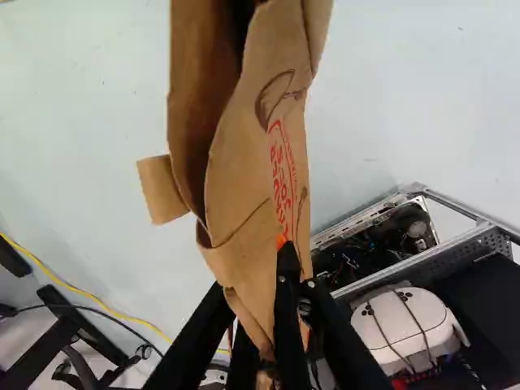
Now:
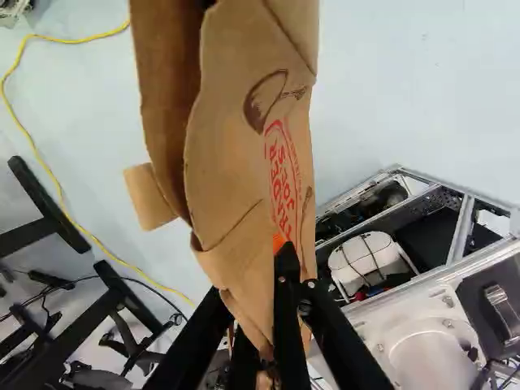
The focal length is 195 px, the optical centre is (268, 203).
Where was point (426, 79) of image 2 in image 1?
[457, 83]
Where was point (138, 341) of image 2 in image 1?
[99, 376]
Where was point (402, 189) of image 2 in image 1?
[425, 215]
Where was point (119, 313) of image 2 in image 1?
[73, 345]
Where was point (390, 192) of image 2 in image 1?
[411, 219]
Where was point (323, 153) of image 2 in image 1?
[330, 165]
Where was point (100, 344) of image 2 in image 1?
[53, 378]
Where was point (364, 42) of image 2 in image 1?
[390, 29]
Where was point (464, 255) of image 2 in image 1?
out of view
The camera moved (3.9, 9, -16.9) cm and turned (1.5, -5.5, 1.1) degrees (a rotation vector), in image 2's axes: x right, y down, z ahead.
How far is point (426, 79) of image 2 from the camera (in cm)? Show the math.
In image 1: (457, 83)
Lens distortion: too large to triangulate
Estimated depth ≈ 67.1 cm
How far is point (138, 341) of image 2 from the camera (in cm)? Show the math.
In image 1: (99, 376)
Lens distortion: too large to triangulate
Estimated depth ≈ 129.4 cm
